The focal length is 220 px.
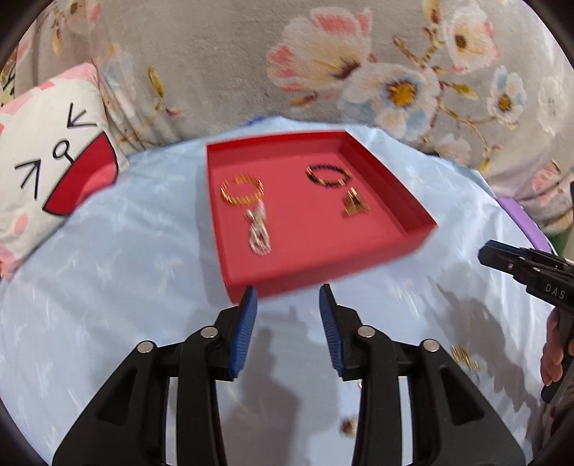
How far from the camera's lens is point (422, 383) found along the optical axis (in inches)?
1.95

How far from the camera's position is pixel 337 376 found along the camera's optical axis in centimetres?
15.1

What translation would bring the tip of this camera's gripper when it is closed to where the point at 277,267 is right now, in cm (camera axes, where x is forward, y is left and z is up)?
(9.7, 1.0, -0.2)

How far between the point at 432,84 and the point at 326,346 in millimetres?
483

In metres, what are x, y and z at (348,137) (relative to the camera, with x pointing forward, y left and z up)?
(0.352, -0.108, 0.168)

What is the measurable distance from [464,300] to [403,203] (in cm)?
15.8

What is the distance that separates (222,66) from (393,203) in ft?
1.21

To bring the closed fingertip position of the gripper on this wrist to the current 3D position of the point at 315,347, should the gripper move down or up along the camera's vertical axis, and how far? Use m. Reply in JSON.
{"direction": "down", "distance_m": 0.064}

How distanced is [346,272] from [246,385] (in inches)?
5.56

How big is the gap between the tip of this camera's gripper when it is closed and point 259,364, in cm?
8.0

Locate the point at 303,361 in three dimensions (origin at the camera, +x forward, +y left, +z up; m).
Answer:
(0.160, -0.014, -0.107)

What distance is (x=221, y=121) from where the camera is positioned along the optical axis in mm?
392

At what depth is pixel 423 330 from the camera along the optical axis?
180mm

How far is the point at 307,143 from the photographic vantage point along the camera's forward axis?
35.9cm

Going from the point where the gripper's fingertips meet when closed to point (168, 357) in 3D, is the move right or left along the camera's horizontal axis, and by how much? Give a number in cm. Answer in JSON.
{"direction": "left", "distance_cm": 4.5}

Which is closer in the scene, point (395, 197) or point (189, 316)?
point (189, 316)

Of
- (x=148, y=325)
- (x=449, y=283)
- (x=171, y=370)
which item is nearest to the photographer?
(x=171, y=370)

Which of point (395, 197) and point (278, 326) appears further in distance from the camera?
point (395, 197)

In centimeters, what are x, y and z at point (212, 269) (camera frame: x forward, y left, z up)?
(22.1, 7.8, -3.9)

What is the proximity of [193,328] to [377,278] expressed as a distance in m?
0.20

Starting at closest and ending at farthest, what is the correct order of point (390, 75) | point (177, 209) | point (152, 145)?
point (177, 209)
point (390, 75)
point (152, 145)

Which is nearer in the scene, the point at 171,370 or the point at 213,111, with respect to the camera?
the point at 171,370

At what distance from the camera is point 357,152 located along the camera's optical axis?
0.34 m

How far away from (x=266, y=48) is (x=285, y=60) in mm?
42

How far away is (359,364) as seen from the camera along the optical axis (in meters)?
0.06

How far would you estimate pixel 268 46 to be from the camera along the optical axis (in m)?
0.27

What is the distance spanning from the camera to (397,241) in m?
0.20
